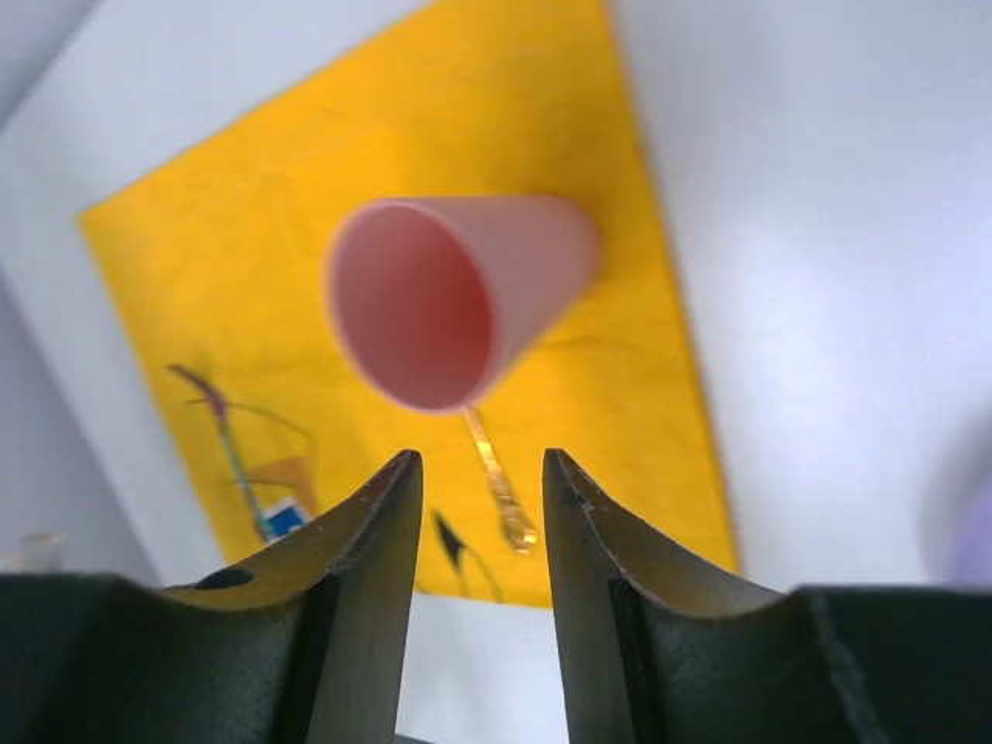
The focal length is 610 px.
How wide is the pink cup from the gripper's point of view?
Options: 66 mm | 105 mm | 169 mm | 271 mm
105 mm
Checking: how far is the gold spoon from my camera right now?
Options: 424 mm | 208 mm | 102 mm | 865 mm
424 mm
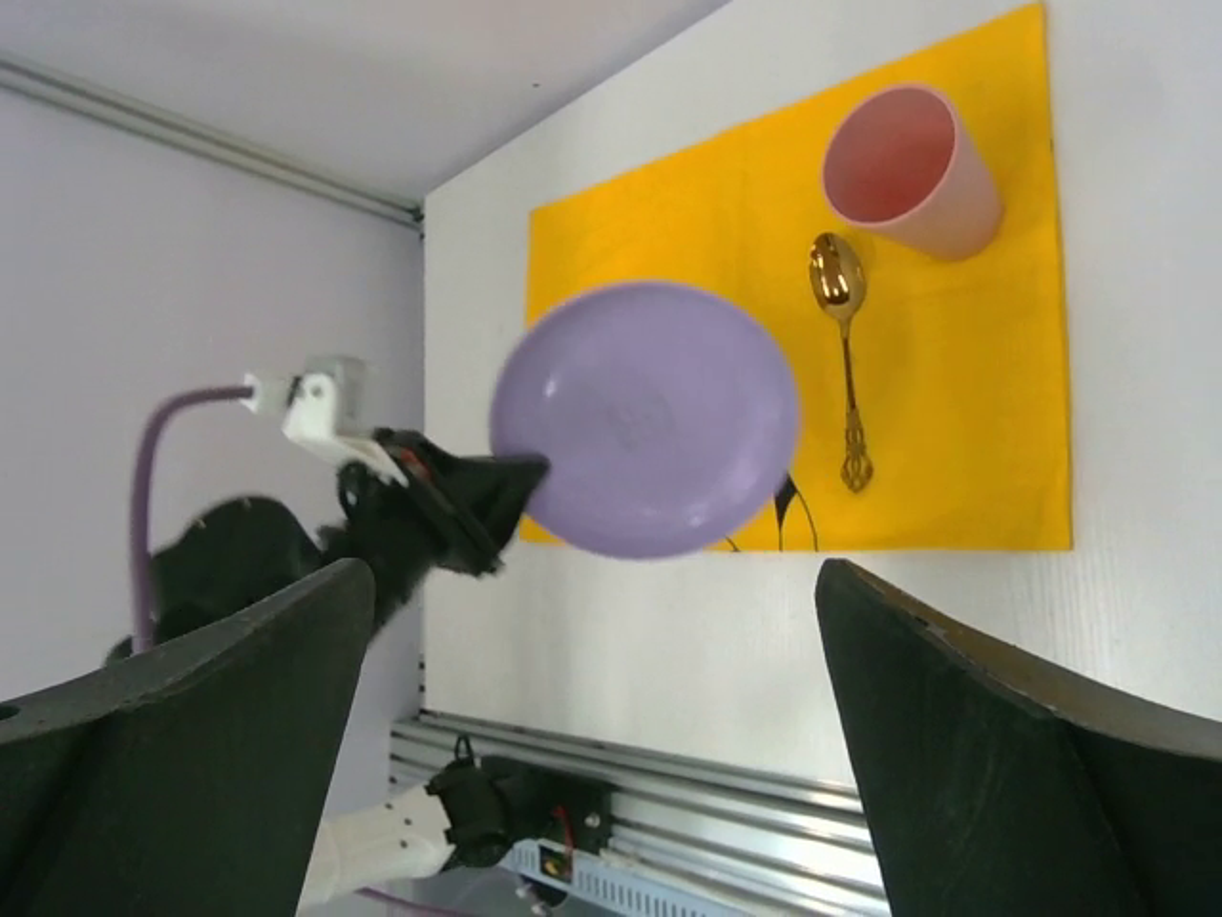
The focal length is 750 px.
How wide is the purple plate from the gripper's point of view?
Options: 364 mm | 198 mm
198 mm
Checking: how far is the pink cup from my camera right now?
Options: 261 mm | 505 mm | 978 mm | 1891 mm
505 mm
